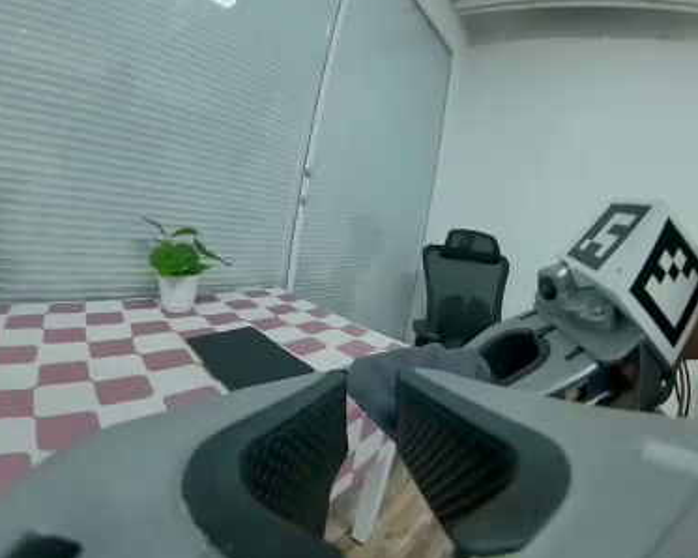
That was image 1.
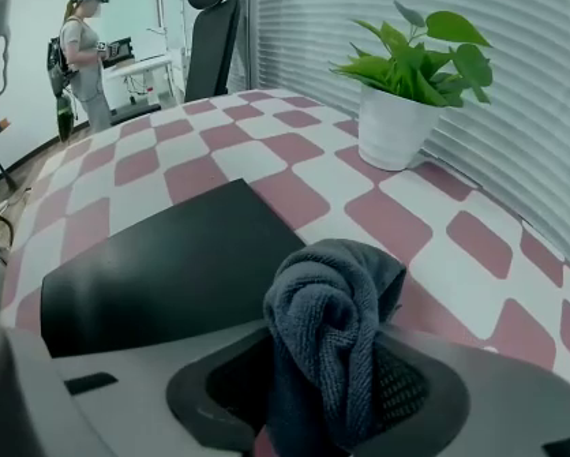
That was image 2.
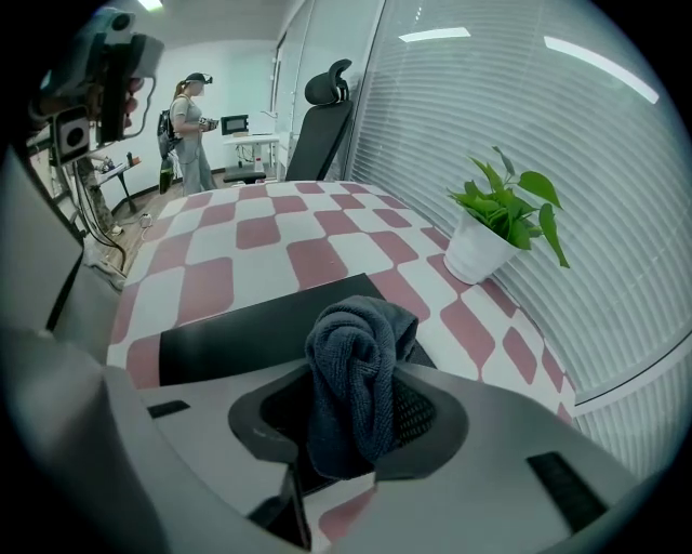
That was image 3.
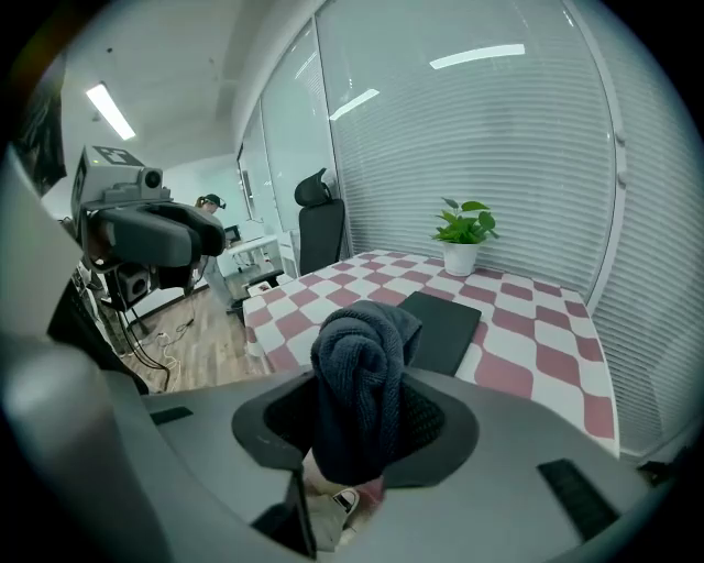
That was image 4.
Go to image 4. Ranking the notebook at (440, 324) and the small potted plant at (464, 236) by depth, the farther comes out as the small potted plant.
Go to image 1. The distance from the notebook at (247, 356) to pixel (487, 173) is 1.769 meters.
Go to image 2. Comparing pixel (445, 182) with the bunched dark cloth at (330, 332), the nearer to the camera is the bunched dark cloth at (330, 332).
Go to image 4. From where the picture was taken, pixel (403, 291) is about 0.398 meters away.
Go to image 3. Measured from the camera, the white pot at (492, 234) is 0.166 meters away.
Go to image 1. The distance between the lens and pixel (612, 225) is 0.133 meters.
